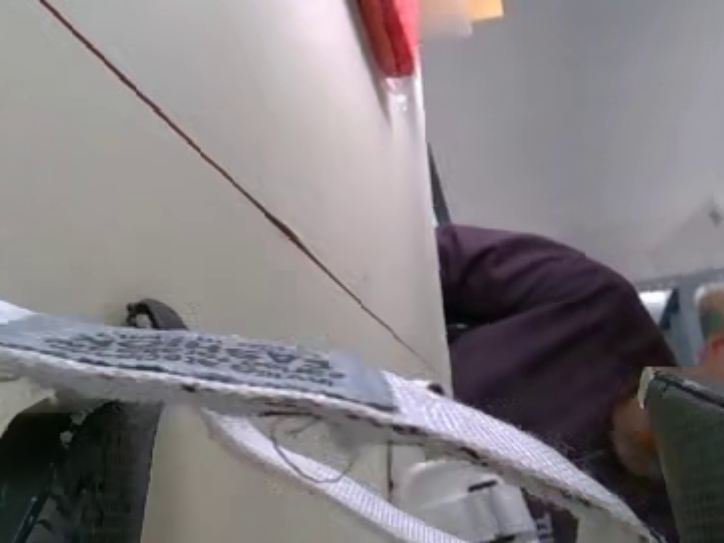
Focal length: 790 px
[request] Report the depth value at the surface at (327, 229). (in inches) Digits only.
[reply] 14.1
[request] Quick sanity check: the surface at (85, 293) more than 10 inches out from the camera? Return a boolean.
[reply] False
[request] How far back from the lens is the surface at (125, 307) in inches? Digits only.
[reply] 6.8
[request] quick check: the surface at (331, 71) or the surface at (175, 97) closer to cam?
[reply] surface at (175, 97)
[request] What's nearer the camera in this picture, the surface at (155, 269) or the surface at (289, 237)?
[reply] surface at (155, 269)
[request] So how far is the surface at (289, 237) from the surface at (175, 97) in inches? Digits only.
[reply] 3.7
